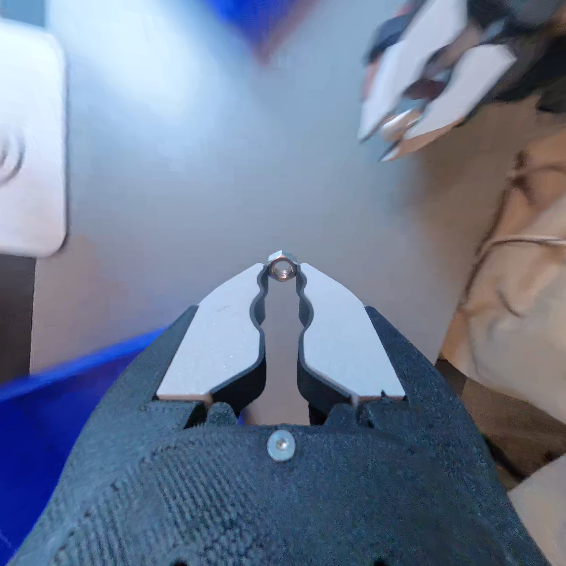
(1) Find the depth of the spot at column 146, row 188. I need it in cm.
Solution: The spot at column 146, row 188 has a depth from the camera of 28.5 cm.
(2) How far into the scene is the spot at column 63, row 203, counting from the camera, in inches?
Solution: The range from the camera to the spot at column 63, row 203 is 10.9 in.
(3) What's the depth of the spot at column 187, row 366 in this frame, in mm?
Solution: The spot at column 187, row 366 is at a depth of 71 mm.
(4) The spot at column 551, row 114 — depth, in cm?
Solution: The spot at column 551, row 114 has a depth from the camera of 37.9 cm.
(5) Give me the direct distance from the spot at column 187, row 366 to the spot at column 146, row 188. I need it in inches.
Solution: The distance from the spot at column 187, row 366 to the spot at column 146, row 188 is 11.4 in.
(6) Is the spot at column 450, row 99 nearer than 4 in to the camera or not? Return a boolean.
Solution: false
